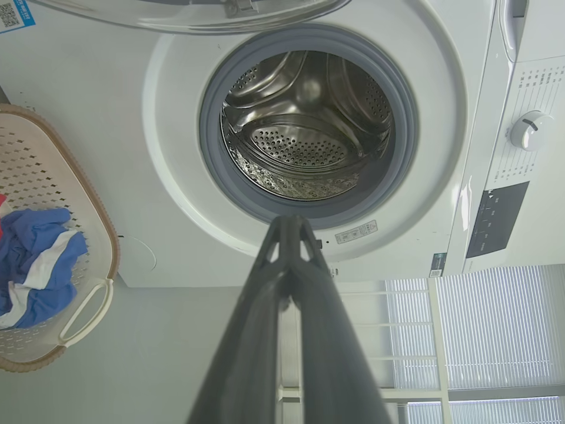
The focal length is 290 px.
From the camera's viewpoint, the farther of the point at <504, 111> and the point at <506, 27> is the point at <504, 111>.
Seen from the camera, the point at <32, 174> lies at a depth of 17 inches.
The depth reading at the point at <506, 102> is 15 inches.
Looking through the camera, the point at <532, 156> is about 17 inches away.
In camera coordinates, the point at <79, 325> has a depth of 17 inches.
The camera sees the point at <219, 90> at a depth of 17 inches.
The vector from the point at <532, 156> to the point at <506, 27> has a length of 9 inches.
